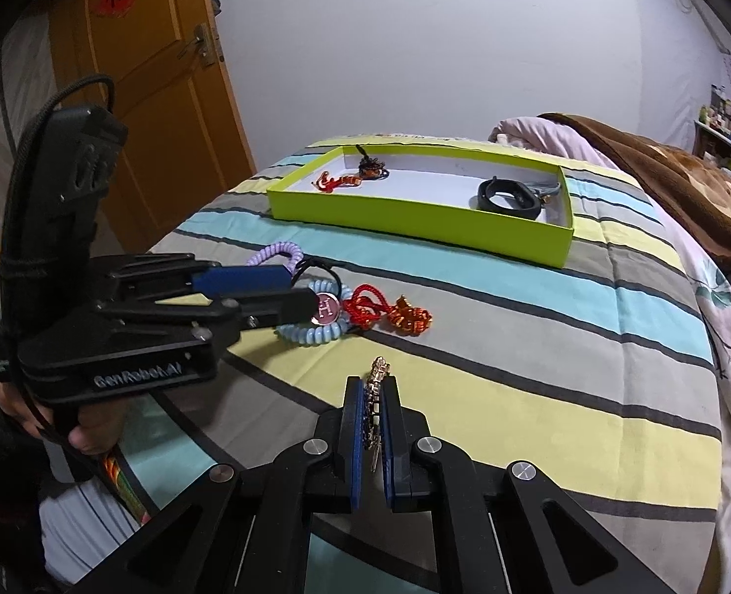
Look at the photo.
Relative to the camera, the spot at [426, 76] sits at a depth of 104.4 cm.
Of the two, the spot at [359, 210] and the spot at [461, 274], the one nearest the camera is the spot at [461, 274].
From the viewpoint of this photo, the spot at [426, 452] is 6.6 cm away.
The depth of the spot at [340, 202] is 24.9 cm.
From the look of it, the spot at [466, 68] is 99.5 cm from the camera.
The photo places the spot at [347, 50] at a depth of 97.4 cm.
